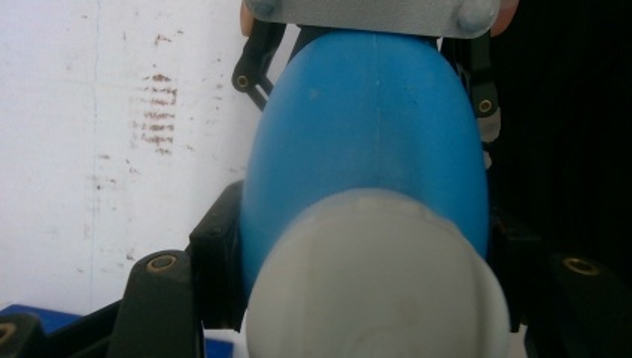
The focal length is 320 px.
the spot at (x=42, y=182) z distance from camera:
31.8 centimetres
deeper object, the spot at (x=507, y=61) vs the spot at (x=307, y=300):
the spot at (x=507, y=61)
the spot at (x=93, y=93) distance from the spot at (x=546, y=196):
48.0 centimetres
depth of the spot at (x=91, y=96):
29.8 centimetres
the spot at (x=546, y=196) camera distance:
36.1 centimetres
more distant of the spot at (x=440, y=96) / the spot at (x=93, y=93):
the spot at (x=93, y=93)
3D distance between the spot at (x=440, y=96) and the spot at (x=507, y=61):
35.7 centimetres
